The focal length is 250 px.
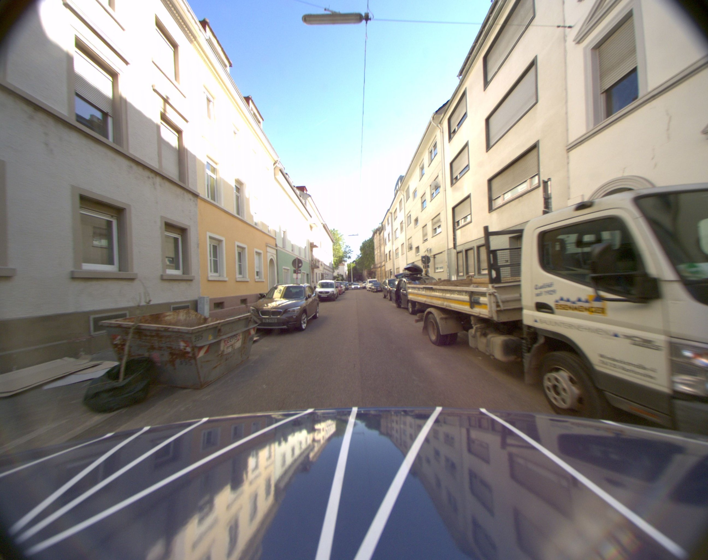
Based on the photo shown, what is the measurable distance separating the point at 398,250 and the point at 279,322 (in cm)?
3050

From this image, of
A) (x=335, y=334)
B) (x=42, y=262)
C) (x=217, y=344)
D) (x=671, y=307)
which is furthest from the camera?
(x=335, y=334)

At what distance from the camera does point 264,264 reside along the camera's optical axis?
1587cm

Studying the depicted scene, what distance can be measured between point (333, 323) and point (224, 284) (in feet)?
17.2

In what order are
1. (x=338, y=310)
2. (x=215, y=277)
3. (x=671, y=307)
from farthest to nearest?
(x=338, y=310) > (x=215, y=277) > (x=671, y=307)

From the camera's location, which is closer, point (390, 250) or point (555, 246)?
point (555, 246)

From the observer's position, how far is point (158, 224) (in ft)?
24.3

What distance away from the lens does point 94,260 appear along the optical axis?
616 cm

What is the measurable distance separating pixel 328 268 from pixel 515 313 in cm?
4944

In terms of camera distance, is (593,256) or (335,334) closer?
(593,256)

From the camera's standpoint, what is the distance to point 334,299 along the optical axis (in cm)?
2052

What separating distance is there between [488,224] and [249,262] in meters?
12.2

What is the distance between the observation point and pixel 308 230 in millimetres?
31626

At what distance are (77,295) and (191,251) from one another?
13.0ft

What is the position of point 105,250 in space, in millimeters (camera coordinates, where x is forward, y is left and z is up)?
(6242, 6267, 801)

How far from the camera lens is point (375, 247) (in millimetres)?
64457

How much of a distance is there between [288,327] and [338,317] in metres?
4.31

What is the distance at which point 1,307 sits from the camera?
4095 mm

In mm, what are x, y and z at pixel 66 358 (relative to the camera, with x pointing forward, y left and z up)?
(4885, 5681, -1479)

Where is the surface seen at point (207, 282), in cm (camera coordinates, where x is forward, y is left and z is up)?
(968, 574, -1)

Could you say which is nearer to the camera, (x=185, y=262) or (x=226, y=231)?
(x=185, y=262)

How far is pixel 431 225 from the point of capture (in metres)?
19.8

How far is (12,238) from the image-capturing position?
13.9 ft
